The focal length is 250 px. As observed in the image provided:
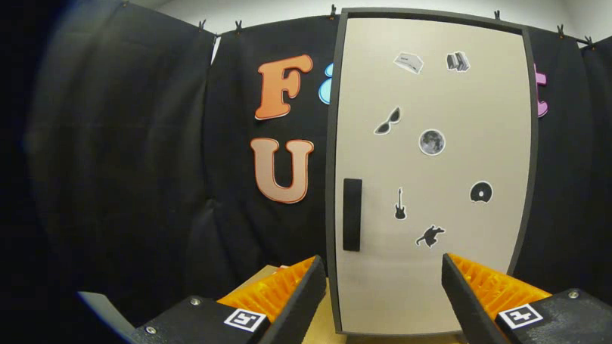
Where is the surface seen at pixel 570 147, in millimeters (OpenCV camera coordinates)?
(1069, -101, 576)

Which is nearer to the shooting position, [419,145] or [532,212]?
[419,145]

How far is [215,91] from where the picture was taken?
1.103 metres

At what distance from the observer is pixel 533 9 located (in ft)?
2.098

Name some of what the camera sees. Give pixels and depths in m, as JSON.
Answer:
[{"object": "closed shoe cabinet door", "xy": [430, 177], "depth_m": 0.360}]

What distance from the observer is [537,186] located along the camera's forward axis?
674 mm

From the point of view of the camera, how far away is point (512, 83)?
0.284m

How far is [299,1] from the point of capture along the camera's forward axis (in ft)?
3.290

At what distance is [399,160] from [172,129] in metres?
0.995

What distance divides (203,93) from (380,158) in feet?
3.443

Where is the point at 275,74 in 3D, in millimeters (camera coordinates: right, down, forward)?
(-159, -482, 1021)

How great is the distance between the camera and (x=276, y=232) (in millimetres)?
1093

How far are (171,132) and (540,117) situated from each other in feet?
5.170

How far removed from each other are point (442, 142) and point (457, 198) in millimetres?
111

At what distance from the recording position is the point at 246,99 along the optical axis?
3.538ft

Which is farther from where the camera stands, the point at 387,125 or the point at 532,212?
the point at 532,212

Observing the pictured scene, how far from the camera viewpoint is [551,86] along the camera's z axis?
0.585 meters
